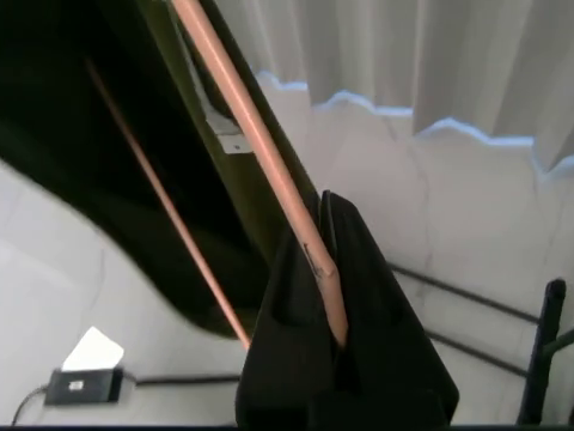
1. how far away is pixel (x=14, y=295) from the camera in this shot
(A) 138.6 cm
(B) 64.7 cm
(A)
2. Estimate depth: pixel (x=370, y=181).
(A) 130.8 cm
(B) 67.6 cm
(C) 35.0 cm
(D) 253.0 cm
(A)
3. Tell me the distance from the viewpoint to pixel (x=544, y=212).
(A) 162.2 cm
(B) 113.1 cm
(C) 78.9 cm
(B)
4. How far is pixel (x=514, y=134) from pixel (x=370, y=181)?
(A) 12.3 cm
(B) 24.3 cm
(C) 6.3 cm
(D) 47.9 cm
(D)
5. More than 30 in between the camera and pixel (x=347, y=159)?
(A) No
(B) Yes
(B)
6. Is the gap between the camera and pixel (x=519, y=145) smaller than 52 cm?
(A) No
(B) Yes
(A)
